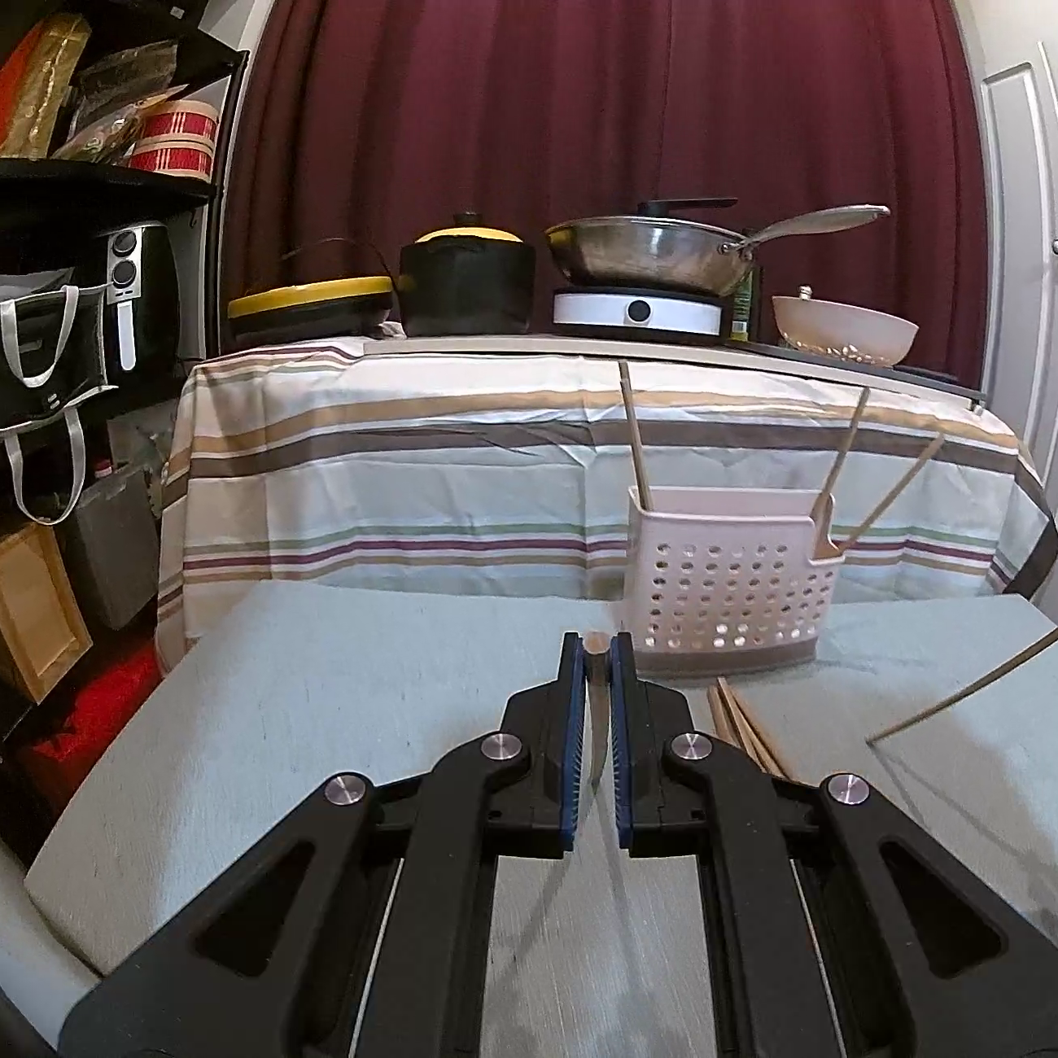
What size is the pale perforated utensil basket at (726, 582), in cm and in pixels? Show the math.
Physical size ≈ 15.8 cm
Opposite edges: (731, 670), (735, 488)
Apparent size = √((735 − 731)² + (670 − 488)²) = 182 px
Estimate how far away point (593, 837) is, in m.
0.261
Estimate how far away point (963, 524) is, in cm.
57.1
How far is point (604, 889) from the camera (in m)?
0.227
